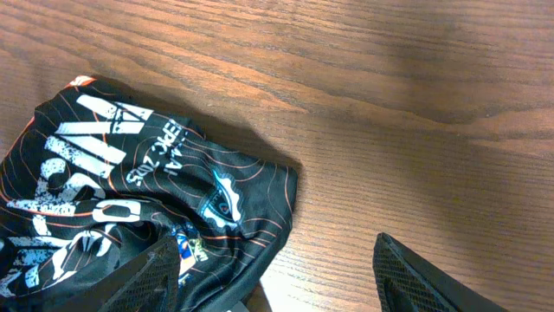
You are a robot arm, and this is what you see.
Euclidean distance to the fabric at [118, 181] from fingertips ... 17 cm
